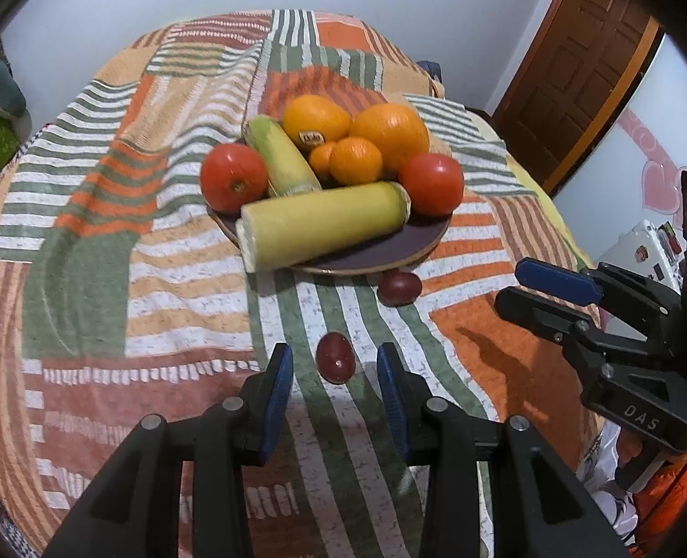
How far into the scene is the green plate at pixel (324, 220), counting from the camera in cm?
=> Not in this picture.
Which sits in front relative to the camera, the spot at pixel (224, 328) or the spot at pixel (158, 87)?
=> spot at pixel (224, 328)
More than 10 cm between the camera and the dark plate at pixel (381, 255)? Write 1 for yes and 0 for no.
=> 1
